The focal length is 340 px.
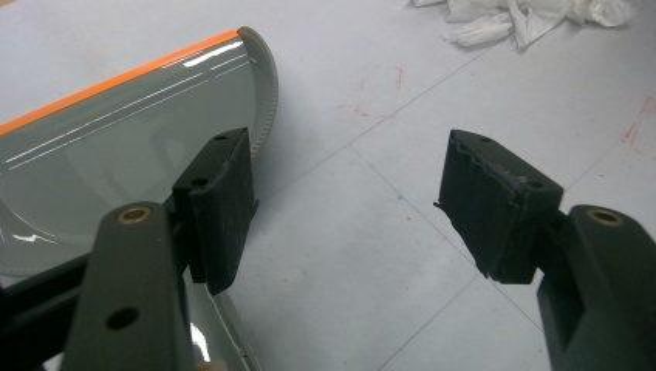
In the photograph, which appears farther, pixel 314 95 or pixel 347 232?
pixel 314 95

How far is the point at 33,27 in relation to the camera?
260mm

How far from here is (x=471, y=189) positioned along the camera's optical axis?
0.09 meters

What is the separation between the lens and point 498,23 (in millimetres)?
231

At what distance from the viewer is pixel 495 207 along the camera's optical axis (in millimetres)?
83

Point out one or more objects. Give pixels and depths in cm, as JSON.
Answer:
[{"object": "dustpan", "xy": [132, 132], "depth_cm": 20.0}, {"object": "paper", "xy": [534, 16], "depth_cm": 23.3}]

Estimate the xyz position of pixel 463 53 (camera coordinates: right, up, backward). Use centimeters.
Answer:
(8.9, 8.7, -22.0)

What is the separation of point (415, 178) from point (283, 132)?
79mm

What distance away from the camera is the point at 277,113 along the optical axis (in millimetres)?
203

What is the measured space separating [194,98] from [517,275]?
199mm

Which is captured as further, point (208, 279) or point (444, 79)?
point (444, 79)

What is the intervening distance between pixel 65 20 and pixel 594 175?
1.237ft

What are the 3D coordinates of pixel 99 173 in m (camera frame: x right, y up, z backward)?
(-0.128, 0.007, -0.187)

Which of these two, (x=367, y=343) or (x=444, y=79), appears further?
(x=444, y=79)

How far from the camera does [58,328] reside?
63 millimetres

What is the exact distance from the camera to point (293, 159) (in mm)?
185

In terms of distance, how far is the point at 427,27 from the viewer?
235mm

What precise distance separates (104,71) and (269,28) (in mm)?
118
